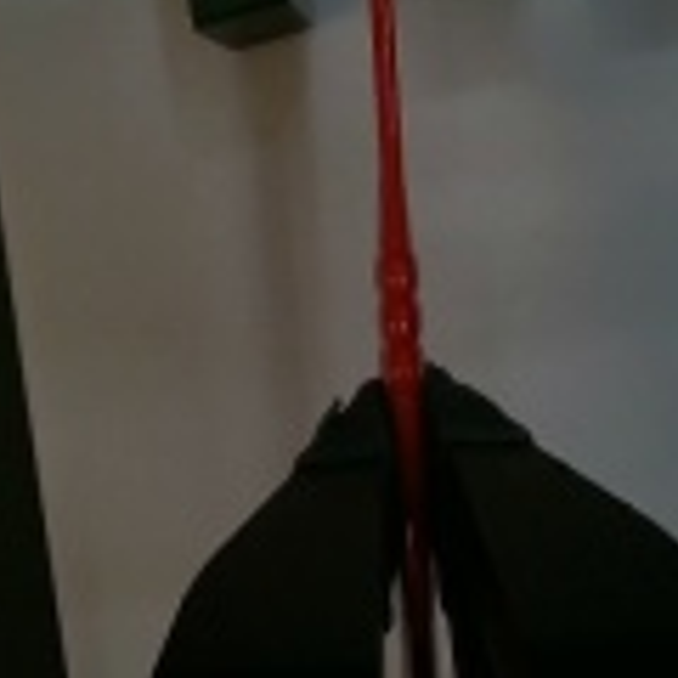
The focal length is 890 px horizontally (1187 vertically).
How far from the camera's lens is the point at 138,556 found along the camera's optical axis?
10.41 inches

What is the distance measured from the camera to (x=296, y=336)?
25.2 centimetres

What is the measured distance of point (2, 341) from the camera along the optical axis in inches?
10.51

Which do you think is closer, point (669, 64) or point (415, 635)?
point (415, 635)

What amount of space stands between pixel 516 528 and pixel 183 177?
0.18 m

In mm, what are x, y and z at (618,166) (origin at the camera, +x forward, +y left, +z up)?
(234, -75, 35)

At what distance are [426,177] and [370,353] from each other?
0.04m

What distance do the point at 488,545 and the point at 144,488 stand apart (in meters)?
0.19

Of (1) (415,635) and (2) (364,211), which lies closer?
(1) (415,635)

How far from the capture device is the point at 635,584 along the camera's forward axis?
0.08 meters

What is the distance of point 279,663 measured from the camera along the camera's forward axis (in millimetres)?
74

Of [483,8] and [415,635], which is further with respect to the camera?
[483,8]

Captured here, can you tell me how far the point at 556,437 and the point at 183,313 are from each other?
10.9cm

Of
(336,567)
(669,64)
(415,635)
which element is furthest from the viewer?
(669,64)

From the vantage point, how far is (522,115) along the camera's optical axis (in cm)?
23.7

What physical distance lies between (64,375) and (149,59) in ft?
0.24

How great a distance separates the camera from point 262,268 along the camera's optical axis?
0.25m

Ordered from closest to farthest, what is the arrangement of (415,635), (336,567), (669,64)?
(336,567) → (415,635) → (669,64)

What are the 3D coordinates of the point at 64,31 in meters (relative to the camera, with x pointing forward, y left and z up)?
(0.255, 0.079, 0.066)

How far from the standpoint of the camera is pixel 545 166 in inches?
9.33

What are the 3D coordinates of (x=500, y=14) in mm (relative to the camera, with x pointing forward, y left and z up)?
(235, -43, 65)

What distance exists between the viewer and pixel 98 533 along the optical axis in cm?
26.5

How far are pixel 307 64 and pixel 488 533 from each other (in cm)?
17.4
